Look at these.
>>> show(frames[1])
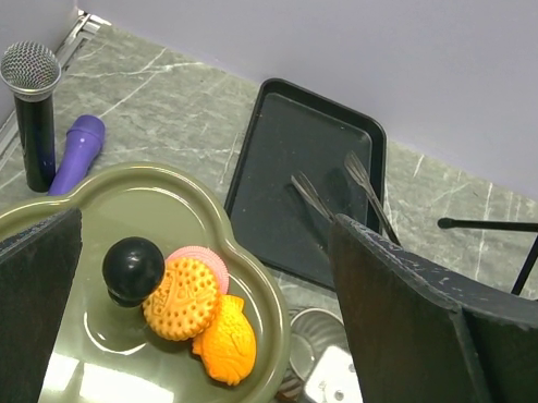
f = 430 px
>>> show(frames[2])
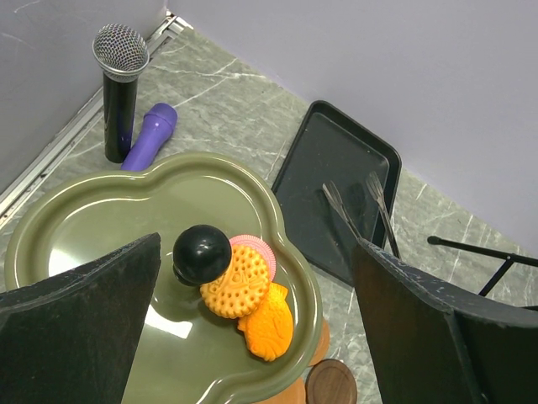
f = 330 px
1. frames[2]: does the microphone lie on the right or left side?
left
